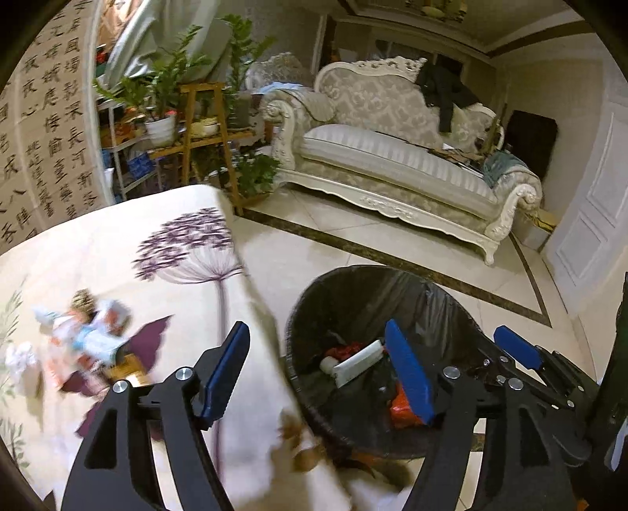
Prompt: Camera distance of the spot at column 380, row 241? Use a full sentence.
Response: The spot at column 380, row 241 sits 1.37 m from the camera.

Prompt: Depth reading at the spot at column 165, row 201? Use a full sentence.
Response: The spot at column 165, row 201 sits 0.28 m from the camera.

Prompt: Estimate depth: the spot at column 473, row 136. Use a full sentence.
Response: In this image, the depth of the spot at column 473, row 136 is roughly 1.41 m.

Prompt: How far does the camera sit from the spot at column 336, row 249? Use a full sentence.
Response: In camera coordinates, the spot at column 336, row 249 has a depth of 1.26 m.

Prompt: Which one is farther, camera-wise: the spot at column 235, row 414 or the spot at column 232, row 360? Use a full sentence.
Response: Of the pair the spot at column 235, row 414 and the spot at column 232, row 360, the one farther out is the spot at column 235, row 414.

Prompt: Camera-to-spot at column 342, row 70 range? Use a full sentence.
Response: Measured from the camera, the spot at column 342, row 70 is 1.53 m away.

